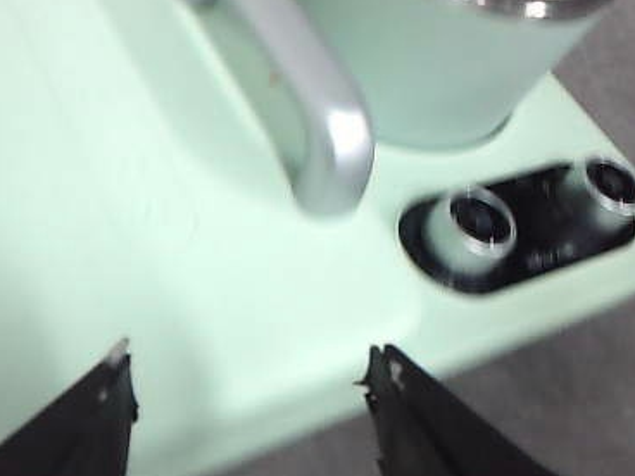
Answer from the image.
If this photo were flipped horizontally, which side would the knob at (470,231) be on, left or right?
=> Left.
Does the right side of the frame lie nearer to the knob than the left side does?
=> Yes.
